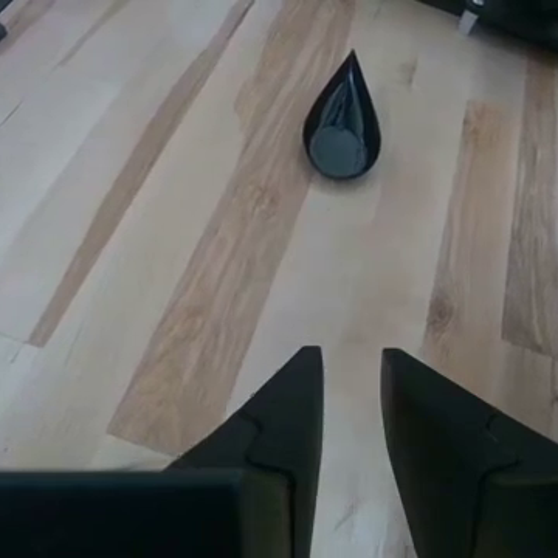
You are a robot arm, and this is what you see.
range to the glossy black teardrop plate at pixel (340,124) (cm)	32.2
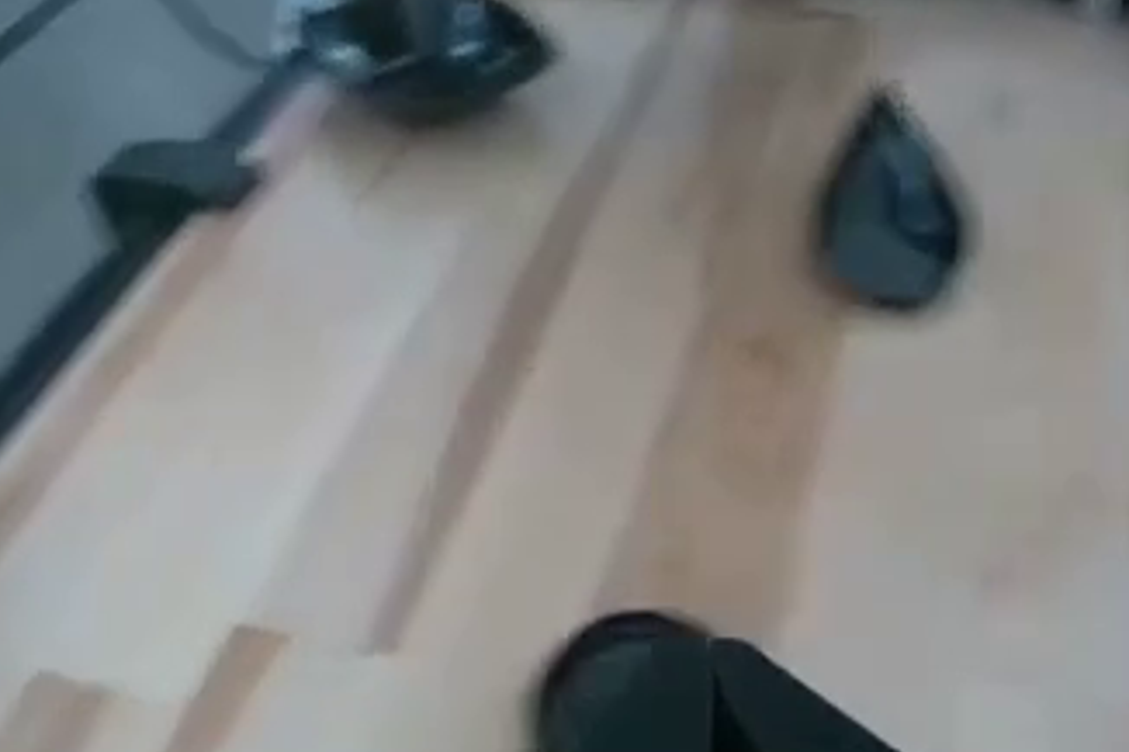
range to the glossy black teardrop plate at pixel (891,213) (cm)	36.7
